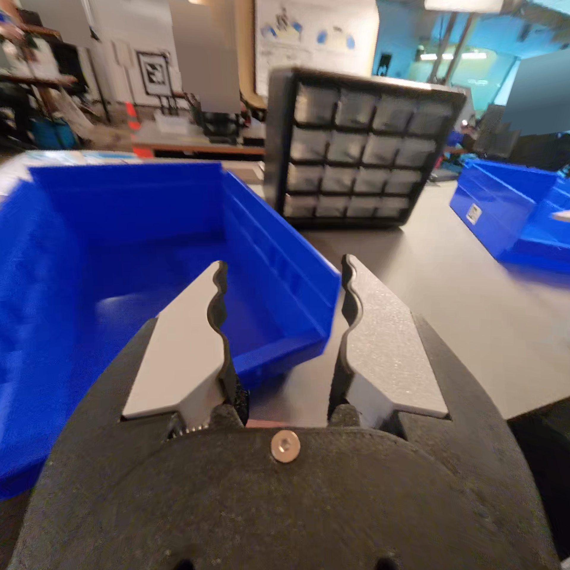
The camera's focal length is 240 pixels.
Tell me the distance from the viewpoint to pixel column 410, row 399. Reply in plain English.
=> Pixel column 410, row 399 sits about 2.5 inches away.
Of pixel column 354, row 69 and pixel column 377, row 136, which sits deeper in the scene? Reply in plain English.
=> Pixel column 354, row 69, it's more distant.
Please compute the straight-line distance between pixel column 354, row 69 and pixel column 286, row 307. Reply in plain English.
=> roughly 27.5 inches
